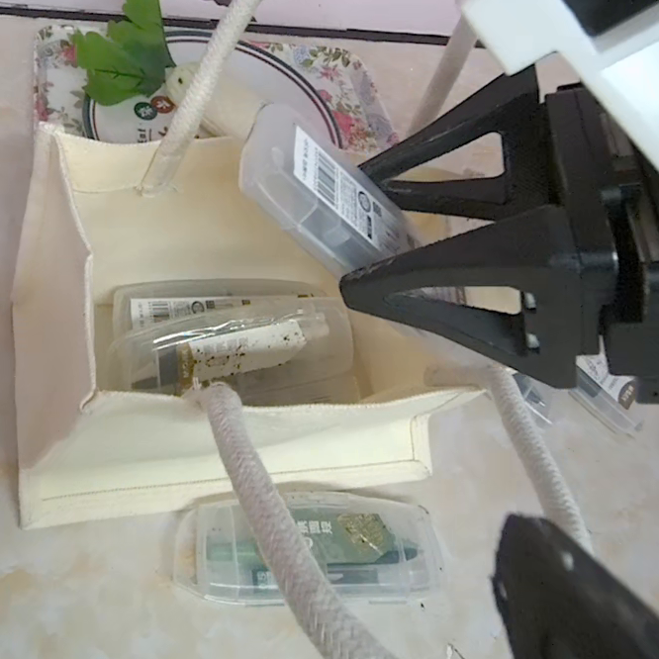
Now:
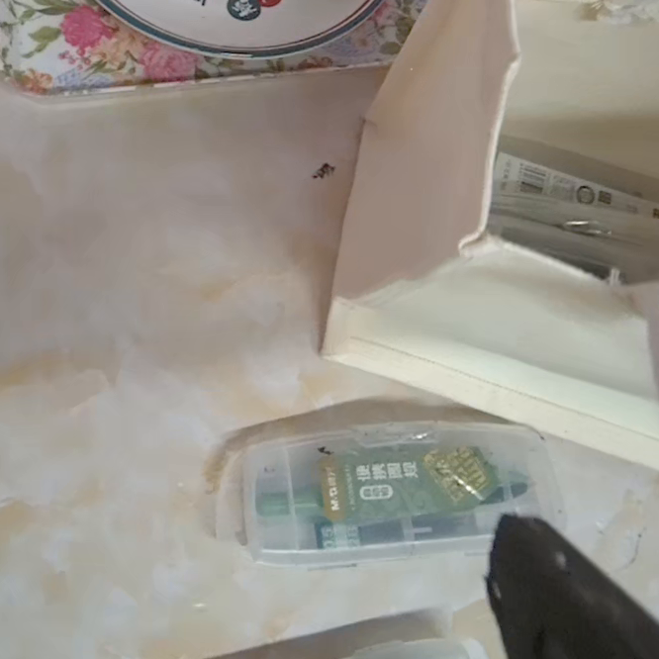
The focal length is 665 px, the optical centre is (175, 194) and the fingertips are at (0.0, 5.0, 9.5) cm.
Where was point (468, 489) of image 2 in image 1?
[371, 545]
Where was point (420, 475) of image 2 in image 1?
[333, 532]
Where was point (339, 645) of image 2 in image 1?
out of view
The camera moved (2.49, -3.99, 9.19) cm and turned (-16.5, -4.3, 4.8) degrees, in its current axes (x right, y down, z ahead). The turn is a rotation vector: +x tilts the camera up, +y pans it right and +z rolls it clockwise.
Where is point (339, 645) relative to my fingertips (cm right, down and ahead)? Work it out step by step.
Same point in image 1: out of view, so can't triangulate
Depth by eye ~ 25.6 cm
Right of the camera ~ 6.3 cm
Down from the camera ~ 16.3 cm
From the fingertips = (right, down, depth) - fingertips = (6.3, 16.3, 25.6) - (0.0, 5.0, 9.5) = (6.3, 11.3, 16.1) cm
If I closed now, would that point be between the fingertips? no
